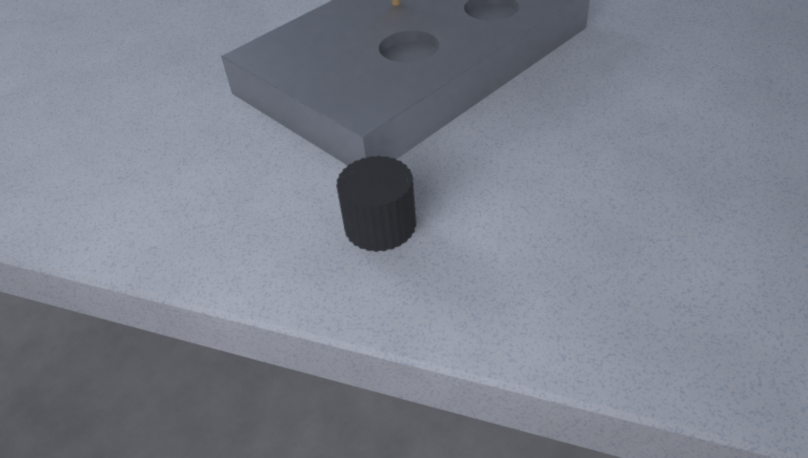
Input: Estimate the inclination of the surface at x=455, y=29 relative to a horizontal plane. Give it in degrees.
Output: 0°
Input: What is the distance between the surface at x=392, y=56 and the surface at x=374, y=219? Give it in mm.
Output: 130 millimeters
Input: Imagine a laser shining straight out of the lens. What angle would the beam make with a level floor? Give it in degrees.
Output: 45°
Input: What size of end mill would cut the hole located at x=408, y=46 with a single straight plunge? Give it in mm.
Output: 33 millimeters
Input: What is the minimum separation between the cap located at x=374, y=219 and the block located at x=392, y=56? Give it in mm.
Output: 17 millimeters
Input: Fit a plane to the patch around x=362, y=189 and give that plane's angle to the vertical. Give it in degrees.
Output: 90°
